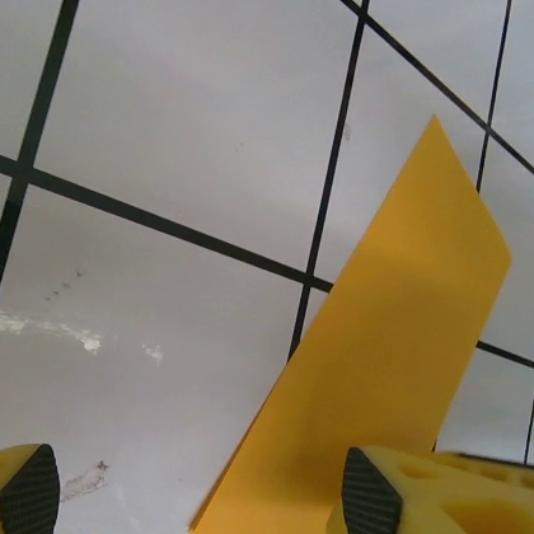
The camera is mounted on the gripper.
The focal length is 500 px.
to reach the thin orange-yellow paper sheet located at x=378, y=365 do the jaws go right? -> Yes.
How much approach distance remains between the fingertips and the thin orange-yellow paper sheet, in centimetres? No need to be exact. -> 9 centimeters.
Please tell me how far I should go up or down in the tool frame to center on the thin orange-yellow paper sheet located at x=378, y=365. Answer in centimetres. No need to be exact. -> 4 centimeters down.
